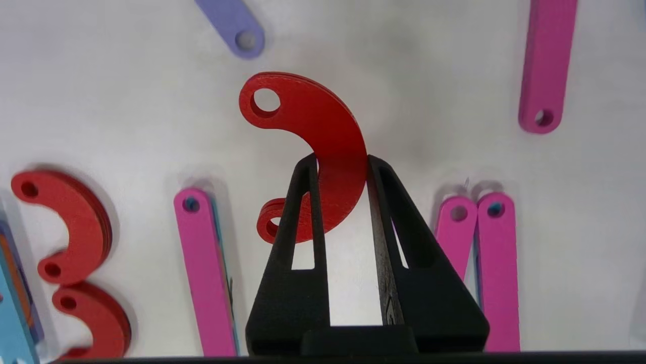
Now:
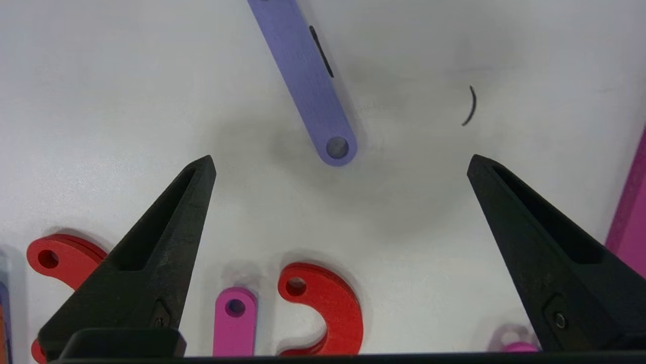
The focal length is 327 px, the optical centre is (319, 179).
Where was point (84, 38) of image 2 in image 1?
out of view
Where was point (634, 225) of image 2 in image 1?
[537, 63]
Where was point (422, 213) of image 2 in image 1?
[340, 91]
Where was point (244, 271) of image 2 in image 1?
[196, 174]
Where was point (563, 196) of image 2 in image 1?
[469, 51]
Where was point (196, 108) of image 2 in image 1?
[120, 32]
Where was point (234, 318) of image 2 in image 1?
[192, 213]
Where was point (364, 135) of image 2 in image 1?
[270, 27]
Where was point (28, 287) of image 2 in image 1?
[24, 220]
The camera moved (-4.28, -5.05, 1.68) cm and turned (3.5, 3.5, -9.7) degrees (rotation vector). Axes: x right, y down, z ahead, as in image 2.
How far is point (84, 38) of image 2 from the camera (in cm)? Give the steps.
Match in image 1: out of view, so can't triangulate
Estimated depth ≈ 14.3 cm
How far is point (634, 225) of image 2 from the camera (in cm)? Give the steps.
Match in image 1: (537, 63)
Lens distortion: small
With the camera's turn undone = (537, 63) rotated by (-3.5, -3.5, 9.7) degrees = (520, 123)
Parallax in x = 520 - 634 = -114 px
Pixels from centre = 520 - 319 = 201 px
Depth = (focal length · move right - pixels from centre · move ahead) / parallax = (327 · (-4.28) - 201 · 1.68) / (-114) = (-1399.56 - 337.68) / (-114) = -1737.24 / (-114) = 15.2 cm
